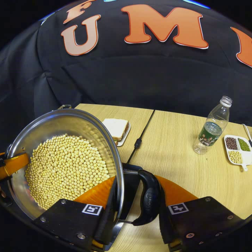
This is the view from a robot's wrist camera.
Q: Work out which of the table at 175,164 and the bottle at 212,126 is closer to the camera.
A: bottle
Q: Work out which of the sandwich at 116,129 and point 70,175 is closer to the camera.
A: point 70,175
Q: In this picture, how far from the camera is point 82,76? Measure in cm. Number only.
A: 57.2
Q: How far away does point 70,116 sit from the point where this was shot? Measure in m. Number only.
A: 0.188
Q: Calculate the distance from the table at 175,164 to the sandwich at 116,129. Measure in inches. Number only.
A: 9.3
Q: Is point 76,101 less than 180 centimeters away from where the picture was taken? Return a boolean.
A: true
